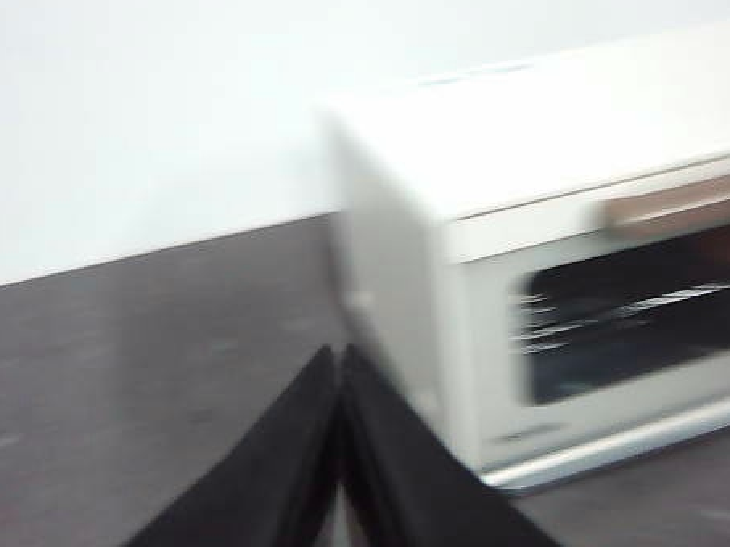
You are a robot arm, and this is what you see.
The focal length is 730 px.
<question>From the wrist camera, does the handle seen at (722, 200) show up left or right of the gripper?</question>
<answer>right</answer>
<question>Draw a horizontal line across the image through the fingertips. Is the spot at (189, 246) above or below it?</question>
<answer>above</answer>
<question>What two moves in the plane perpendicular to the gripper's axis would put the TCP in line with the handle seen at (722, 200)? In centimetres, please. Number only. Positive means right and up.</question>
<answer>17.9, -5.5</answer>
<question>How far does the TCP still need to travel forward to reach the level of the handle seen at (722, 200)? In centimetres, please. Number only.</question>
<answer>21.7</answer>
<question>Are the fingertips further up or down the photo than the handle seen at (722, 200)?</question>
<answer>down</answer>
